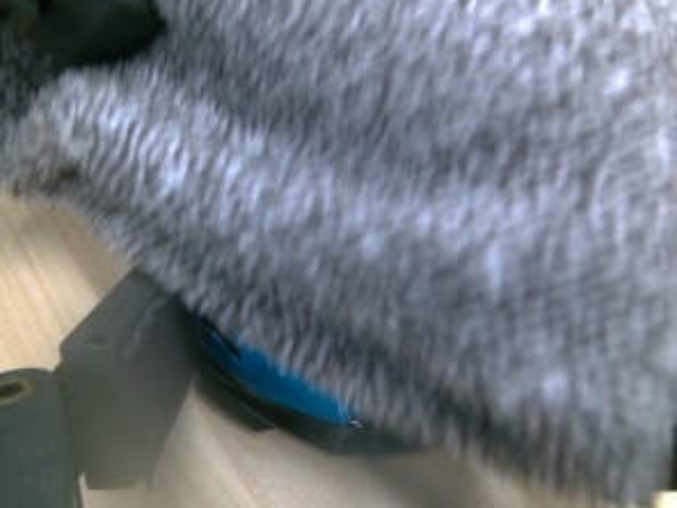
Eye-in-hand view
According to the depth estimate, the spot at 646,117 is 6.3cm from the camera.
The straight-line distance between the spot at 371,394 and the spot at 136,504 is 4.9cm.
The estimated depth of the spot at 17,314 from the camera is 10.7cm.
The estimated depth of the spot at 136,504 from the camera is 8.8cm.
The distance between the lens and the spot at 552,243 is 5.5cm.
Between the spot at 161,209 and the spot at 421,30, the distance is 4.8cm.
